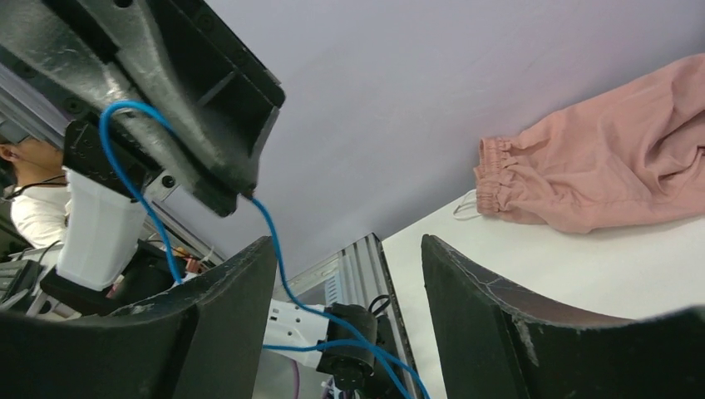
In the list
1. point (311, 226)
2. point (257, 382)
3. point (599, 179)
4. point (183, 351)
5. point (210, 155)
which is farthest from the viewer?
point (311, 226)

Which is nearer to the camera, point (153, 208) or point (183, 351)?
point (183, 351)

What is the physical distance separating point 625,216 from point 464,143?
11.69 inches

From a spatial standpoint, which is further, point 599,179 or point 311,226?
point 311,226

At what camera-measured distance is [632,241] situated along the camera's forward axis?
45.9 centimetres

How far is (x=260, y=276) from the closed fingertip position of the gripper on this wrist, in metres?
0.04

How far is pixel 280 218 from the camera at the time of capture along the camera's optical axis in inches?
28.67

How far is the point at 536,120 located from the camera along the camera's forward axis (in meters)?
0.68

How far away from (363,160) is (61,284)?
18.87 inches

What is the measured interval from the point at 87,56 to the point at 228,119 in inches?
1.83

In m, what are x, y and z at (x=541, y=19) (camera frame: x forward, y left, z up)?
(0.579, -0.311, 0.295)

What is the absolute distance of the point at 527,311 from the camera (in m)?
0.07

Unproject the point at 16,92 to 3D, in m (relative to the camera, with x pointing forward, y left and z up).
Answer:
(0.522, 0.489, 0.158)

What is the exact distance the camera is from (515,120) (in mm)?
671

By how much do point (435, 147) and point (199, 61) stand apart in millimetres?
585

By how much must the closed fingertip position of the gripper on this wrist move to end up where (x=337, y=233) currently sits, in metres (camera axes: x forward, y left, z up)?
(0.619, 0.027, -0.054)

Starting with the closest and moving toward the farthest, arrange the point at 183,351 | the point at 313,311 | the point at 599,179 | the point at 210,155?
the point at 183,351 < the point at 210,155 < the point at 313,311 < the point at 599,179

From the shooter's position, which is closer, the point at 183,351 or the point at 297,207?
the point at 183,351

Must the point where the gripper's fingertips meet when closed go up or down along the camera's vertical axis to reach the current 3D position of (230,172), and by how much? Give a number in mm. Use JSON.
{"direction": "up", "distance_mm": 24}

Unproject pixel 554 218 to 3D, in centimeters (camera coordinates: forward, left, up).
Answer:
(50.7, -28.9, -2.5)

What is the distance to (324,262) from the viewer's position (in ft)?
2.60

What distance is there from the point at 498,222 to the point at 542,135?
0.623 ft

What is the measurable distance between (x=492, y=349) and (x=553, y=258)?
0.50 m

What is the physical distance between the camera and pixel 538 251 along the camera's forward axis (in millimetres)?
523

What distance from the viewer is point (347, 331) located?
1.435 feet

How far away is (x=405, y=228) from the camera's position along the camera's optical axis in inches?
30.64

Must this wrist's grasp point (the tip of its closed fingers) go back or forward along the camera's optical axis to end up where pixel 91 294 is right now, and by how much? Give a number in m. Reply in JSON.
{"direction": "forward", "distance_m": 0.230}
